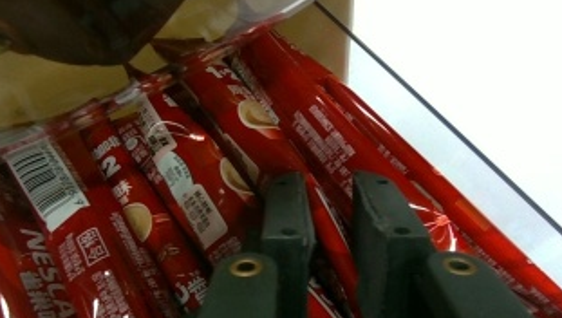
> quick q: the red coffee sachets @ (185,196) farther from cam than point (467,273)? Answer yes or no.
Yes.
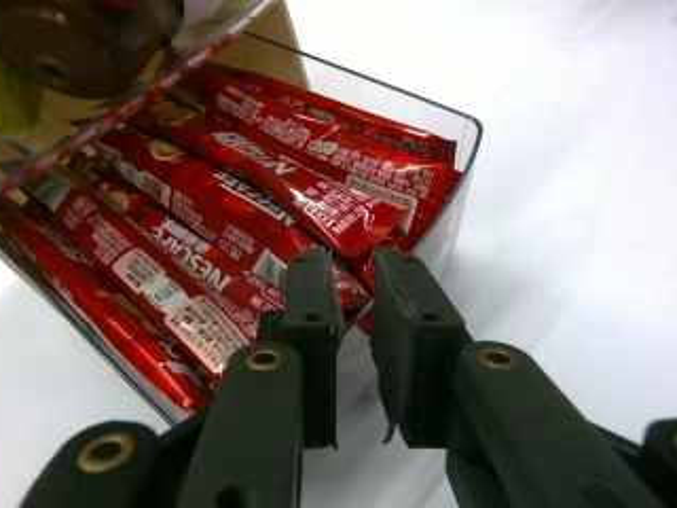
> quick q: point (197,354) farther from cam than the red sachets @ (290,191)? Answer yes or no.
No.
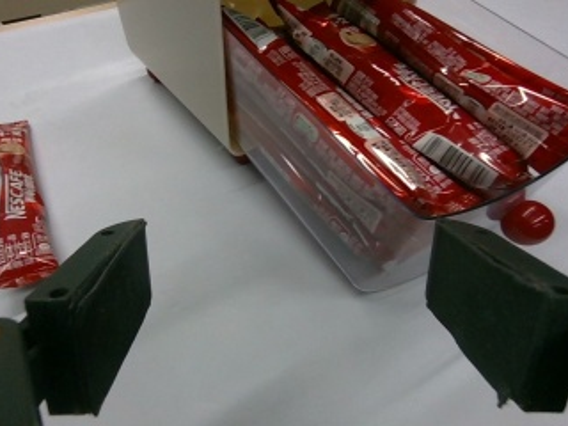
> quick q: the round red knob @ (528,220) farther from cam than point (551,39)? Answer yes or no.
No.
